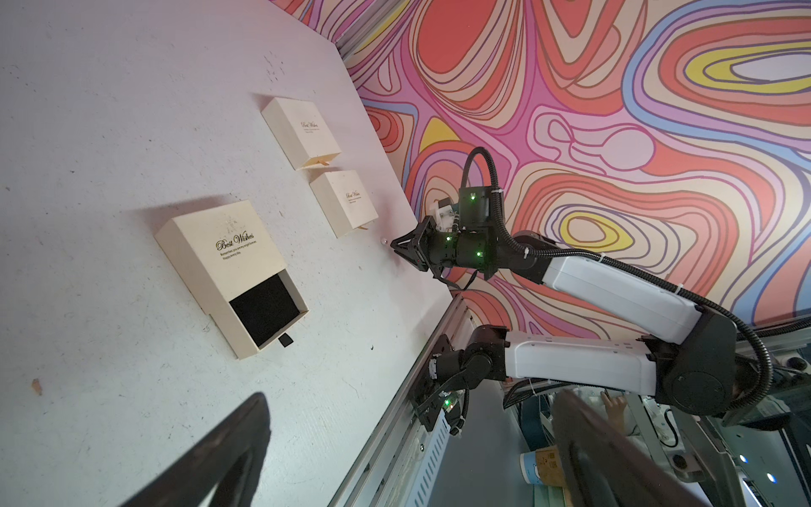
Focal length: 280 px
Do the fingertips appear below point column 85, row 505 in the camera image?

No

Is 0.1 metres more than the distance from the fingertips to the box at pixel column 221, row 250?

No

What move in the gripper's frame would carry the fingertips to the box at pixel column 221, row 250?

0.168 metres to the left, then 0.029 metres down, then 0.166 metres forward

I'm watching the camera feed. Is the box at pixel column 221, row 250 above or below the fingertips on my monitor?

Above

